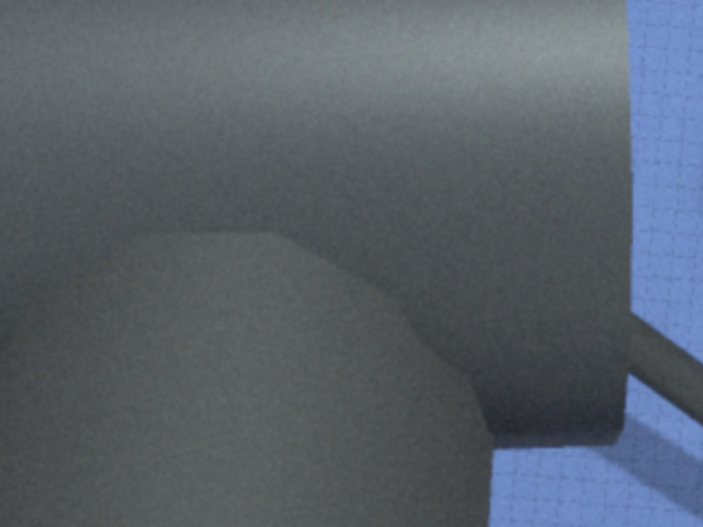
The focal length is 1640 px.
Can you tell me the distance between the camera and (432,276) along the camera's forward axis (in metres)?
0.241

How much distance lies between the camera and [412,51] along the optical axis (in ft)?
0.772

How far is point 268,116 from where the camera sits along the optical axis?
0.778ft

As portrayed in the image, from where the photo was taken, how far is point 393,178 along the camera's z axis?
0.773ft
